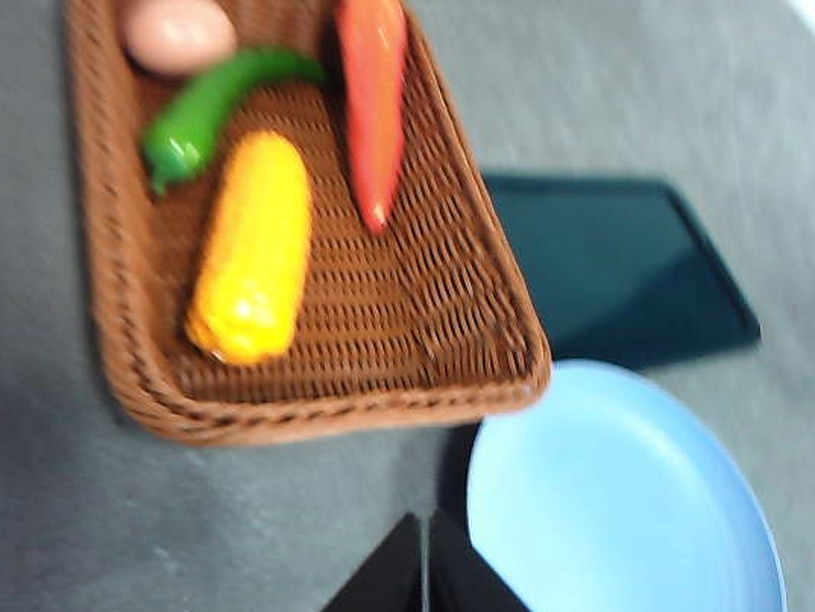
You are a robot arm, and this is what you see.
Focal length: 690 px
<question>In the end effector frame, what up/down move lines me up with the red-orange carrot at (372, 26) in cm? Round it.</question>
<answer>Go 11 centimeters up.</answer>
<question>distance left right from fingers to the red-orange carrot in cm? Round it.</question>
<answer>Something like 3 centimeters to the left.</answer>
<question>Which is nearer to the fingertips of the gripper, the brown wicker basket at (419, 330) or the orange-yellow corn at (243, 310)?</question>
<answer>The answer is the orange-yellow corn.</answer>
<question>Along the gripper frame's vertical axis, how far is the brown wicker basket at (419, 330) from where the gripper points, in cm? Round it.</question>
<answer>Go 4 centimeters down.</answer>
